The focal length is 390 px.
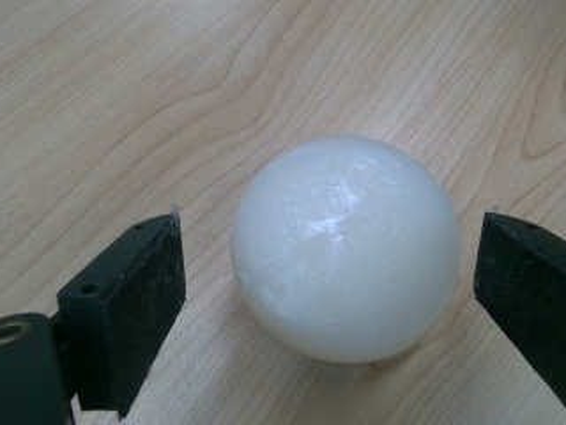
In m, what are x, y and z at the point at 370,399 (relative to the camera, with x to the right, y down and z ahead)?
(0.028, 0.059, 0.121)

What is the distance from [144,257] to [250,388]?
69mm

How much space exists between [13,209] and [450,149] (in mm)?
174

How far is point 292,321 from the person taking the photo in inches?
3.92

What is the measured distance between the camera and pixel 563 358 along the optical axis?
7.0 centimetres

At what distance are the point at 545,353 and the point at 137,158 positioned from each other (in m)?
0.148

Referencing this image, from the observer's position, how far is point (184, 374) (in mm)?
128

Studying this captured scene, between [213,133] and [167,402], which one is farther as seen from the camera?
[213,133]

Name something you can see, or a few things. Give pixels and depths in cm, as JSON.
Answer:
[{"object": "white ball", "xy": [347, 247], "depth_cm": 10.1}]

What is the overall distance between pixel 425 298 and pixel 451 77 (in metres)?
0.104

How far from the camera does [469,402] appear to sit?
11.8 centimetres

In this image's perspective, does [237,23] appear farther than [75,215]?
Yes

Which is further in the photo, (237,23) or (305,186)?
(237,23)

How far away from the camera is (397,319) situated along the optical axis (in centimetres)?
9.8

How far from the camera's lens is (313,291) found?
99mm

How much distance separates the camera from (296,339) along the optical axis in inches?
3.97

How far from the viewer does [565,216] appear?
135 mm

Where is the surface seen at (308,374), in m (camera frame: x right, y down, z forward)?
(0.008, 0.053, 0.125)
